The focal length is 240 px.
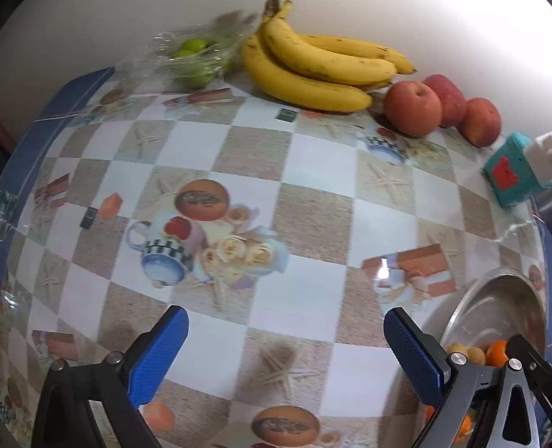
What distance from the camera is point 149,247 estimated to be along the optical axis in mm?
184

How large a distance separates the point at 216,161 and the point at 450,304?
0.261 metres

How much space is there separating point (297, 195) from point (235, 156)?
7.2 cm

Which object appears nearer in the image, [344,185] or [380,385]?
[380,385]

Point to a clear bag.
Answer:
(195,61)

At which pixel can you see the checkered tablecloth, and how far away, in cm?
[303, 206], 19.8 cm

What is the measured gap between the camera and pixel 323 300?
0.556 feet

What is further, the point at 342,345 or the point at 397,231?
the point at 397,231

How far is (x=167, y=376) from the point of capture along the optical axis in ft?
0.464

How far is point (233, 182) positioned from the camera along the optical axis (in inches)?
8.13

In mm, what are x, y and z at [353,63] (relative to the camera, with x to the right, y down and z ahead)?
(81, -175, 201)

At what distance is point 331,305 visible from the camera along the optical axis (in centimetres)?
16.8

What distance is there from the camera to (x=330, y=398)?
0.454 ft

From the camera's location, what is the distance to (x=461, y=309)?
13.3 centimetres

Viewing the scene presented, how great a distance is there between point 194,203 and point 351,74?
0.209 meters

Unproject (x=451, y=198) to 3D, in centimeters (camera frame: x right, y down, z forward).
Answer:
(19.4, -3.1, 20.7)

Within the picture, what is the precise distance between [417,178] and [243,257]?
0.636 feet

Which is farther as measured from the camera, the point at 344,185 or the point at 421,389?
the point at 344,185

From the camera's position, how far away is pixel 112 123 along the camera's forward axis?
24.4cm
